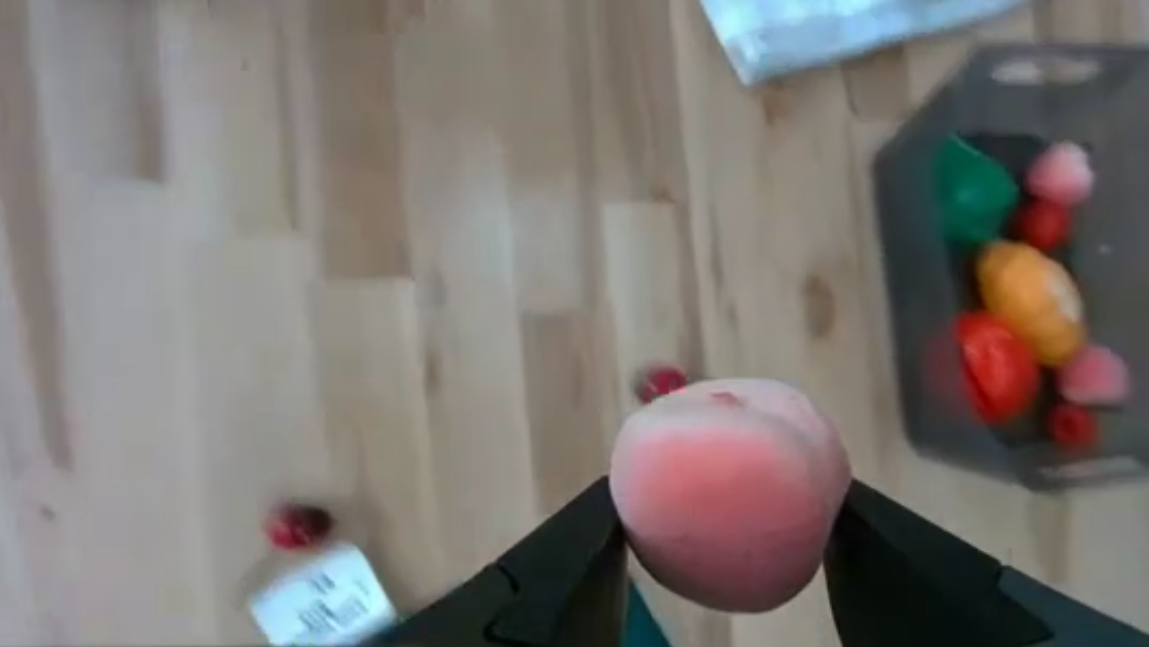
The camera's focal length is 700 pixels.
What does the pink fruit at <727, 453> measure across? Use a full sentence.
Width-wise, the pink fruit at <727, 453> comes in at 2.9 cm.
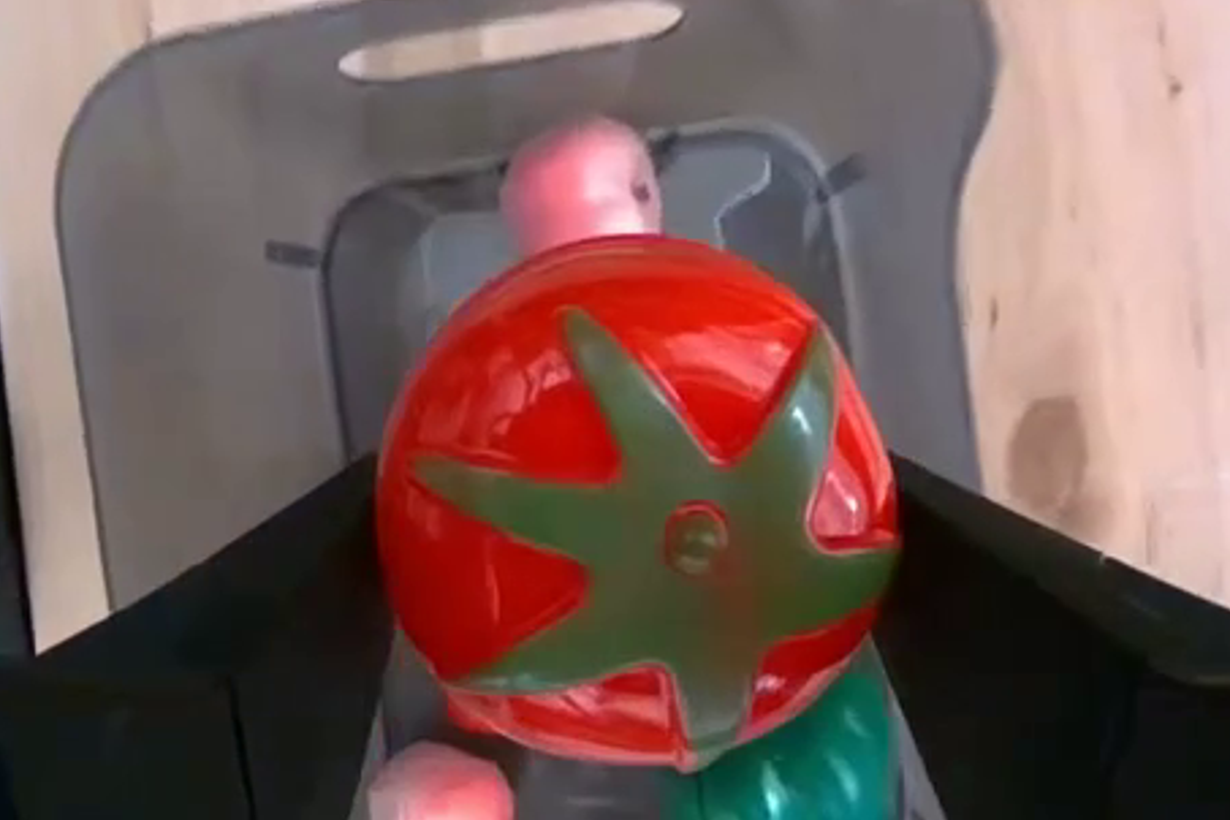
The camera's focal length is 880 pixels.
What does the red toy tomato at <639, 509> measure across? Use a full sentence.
Width-wise, the red toy tomato at <639, 509> comes in at 4.8 cm.
